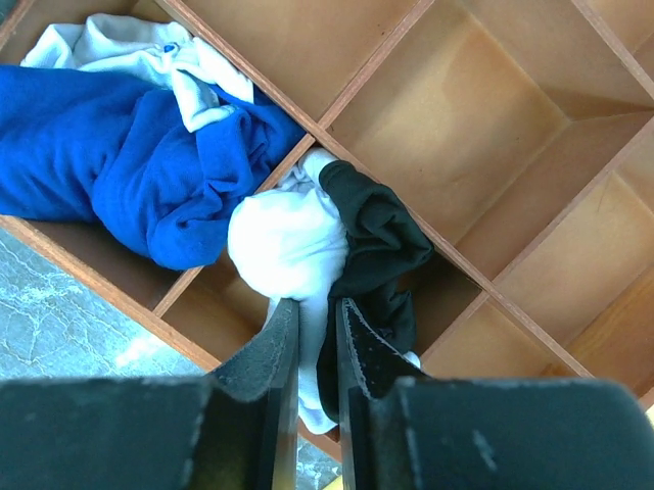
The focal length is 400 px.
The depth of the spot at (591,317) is 19.9cm.
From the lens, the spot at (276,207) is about 12.1cm away.
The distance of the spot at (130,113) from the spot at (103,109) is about 0.8cm.
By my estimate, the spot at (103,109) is 12.3cm from the camera.
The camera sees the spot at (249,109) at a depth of 12.3cm.
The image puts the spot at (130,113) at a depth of 12.8cm.
